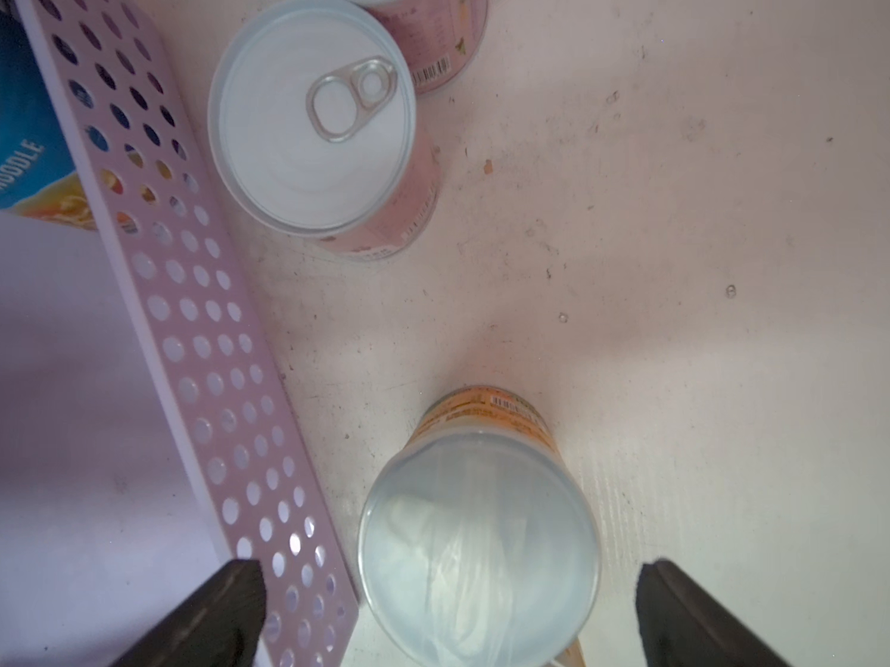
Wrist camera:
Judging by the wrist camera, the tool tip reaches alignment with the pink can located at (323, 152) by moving up.
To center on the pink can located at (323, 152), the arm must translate left.
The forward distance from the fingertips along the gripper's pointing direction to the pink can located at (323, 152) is 4 inches.
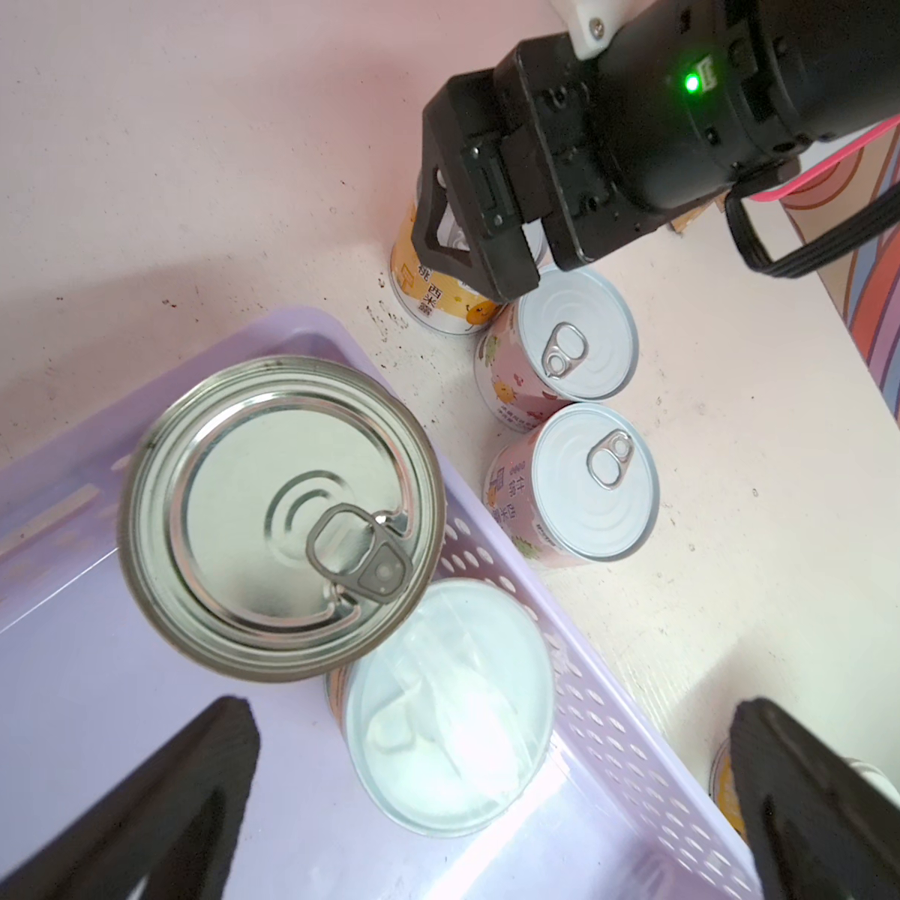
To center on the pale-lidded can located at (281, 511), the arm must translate left.
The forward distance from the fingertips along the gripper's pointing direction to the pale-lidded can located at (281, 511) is 2 inches.
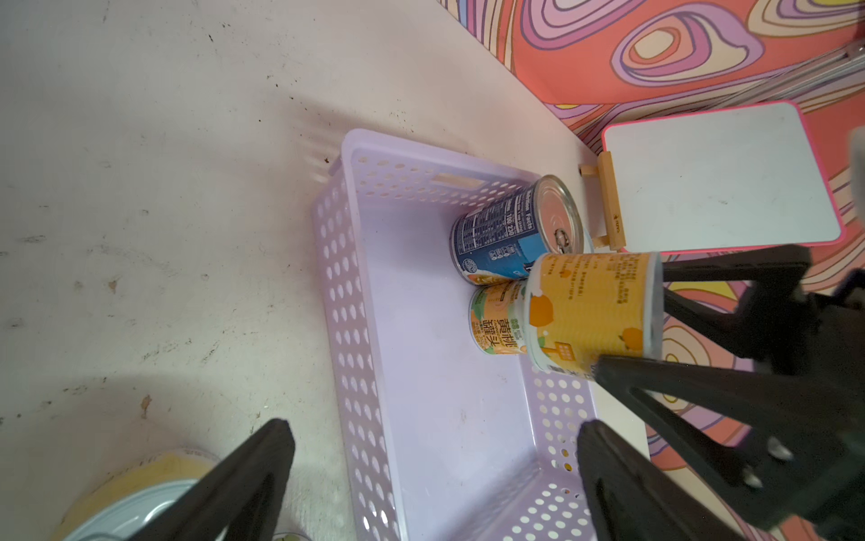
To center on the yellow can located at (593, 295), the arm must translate right.
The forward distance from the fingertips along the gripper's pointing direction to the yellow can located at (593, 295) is 3 inches.
